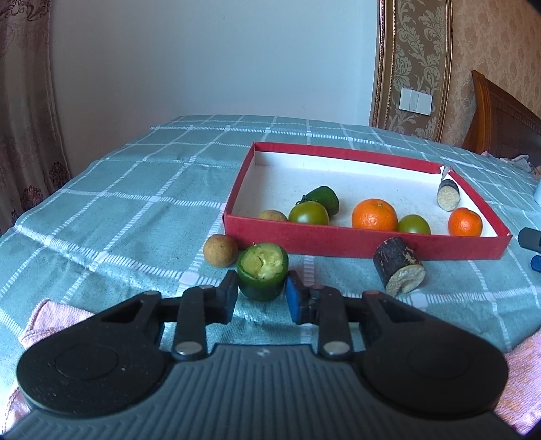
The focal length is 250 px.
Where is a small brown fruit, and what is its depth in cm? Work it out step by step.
Position in the image: (220, 250)
Edges: (215, 267), (226, 235)
Size in the image = sqrt((226 - 215)**2 + (267 - 235)**2) = 34 px
Real size ~ 2.6 cm
Depth = focal length * real size / size in the image = 250 * 2.6 / 34 = 19.1 cm
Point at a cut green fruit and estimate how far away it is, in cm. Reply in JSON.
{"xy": [263, 276], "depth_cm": 14.2}
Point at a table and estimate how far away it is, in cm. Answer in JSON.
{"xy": [135, 209], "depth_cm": 26.2}
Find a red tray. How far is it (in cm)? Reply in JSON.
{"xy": [365, 241], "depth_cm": 19.1}
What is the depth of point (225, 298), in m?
0.105
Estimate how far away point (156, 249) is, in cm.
21.1
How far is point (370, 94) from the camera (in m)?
0.788
